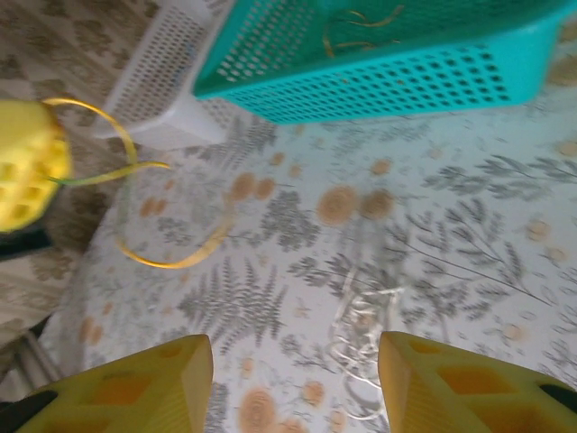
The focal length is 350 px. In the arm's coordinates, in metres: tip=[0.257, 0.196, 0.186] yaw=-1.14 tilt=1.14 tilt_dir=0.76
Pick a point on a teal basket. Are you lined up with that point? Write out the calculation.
Teal basket: pixel (419, 67)
Spot straight below the gripper: (463, 404)
Error right in the picture ≈ 0.047 m (measured in the arm's xy plane; from this camera angle, the point appears left of the landing spot)
Error up in the picture ≈ 0.198 m
Picture right, in the arm's axes = (cos(yaw), sin(yaw)) = (cos(-1.14), sin(-1.14)) = (0.418, -0.909)
Picture up, in the arm's axes = (-sin(yaw), cos(yaw)) = (0.909, 0.418)
Move = error right × picture right + error up × picture up = 0.047 × (0.418, -0.909) + 0.198 × (0.909, 0.418) = (0.200, 0.040) m
Goal = tip + move = (0.257, 0.196) + (0.200, 0.040) = (0.457, 0.236) m
Length of the move = √(0.200² + 0.040²) = 0.204 m
Lined up (within 0.02 m)? 0.204 ≥ 0.02, so no
